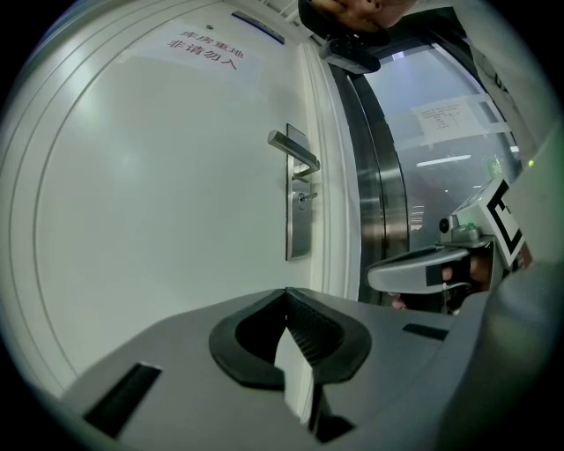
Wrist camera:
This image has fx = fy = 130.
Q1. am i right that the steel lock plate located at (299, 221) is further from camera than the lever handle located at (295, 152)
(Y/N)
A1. Y

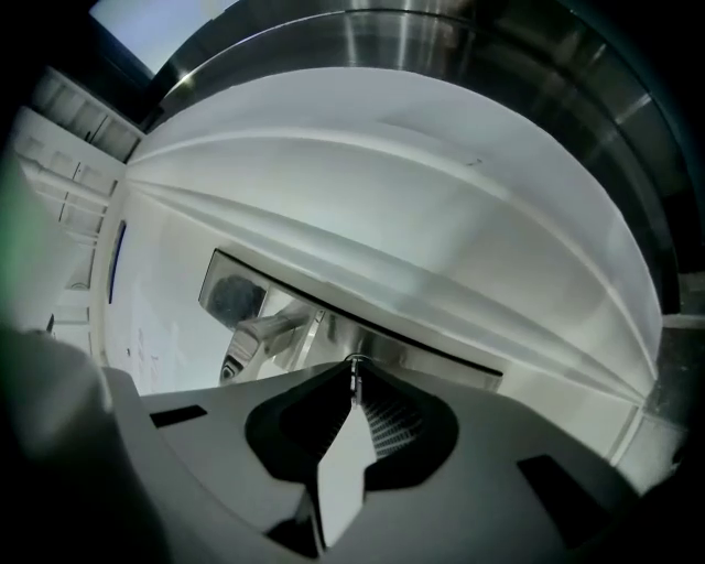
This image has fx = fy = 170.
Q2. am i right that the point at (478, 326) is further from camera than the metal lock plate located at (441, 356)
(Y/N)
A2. N

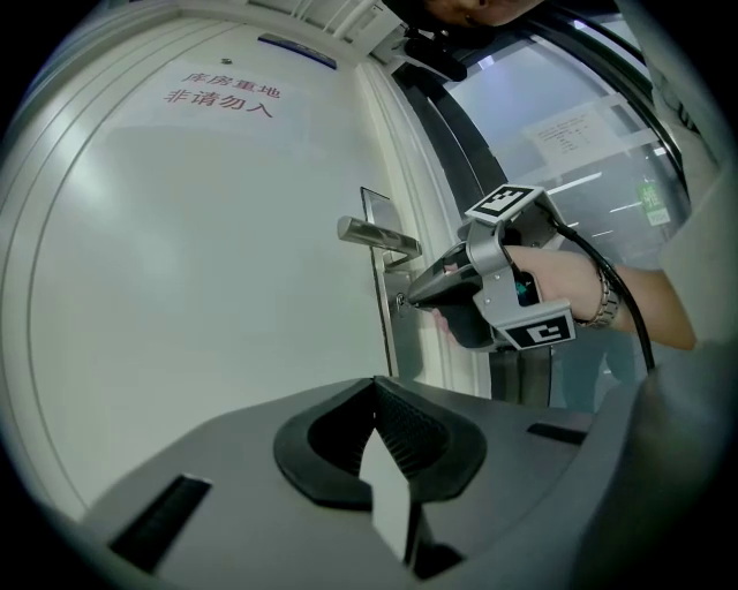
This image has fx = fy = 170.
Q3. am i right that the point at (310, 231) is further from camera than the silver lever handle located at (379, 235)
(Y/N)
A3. Y

